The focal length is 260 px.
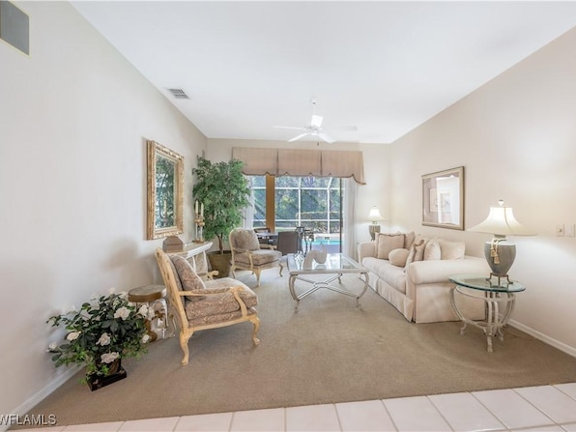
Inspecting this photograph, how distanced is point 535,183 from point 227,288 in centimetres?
335

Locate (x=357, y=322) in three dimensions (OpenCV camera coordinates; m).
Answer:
(0.82, 1.26, 3.05)

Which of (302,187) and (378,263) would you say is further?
(302,187)

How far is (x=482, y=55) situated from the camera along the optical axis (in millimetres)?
2644

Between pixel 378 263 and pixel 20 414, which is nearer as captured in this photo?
pixel 20 414

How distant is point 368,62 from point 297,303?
9.96ft

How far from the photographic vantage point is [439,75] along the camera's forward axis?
304 centimetres

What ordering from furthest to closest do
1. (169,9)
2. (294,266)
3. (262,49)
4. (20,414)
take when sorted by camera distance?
1. (294,266)
2. (262,49)
3. (169,9)
4. (20,414)

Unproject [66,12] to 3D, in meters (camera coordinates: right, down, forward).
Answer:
(-1.72, -1.58, 2.05)

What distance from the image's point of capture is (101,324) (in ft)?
6.37

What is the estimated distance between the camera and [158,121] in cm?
355

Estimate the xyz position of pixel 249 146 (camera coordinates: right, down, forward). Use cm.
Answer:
(-85, -157, 587)

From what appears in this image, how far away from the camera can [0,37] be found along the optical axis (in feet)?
5.19

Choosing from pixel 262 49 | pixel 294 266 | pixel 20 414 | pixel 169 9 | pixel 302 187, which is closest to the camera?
pixel 20 414

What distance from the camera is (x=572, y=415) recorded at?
1.64 meters

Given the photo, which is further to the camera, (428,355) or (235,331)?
(235,331)

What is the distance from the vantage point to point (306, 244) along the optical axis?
6.16m

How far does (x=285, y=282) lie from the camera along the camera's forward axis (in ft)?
15.4

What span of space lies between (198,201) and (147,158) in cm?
178

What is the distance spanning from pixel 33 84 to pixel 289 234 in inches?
154

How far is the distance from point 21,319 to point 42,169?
0.99 meters

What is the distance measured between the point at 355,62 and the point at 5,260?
3.32m

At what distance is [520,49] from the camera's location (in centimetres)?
256
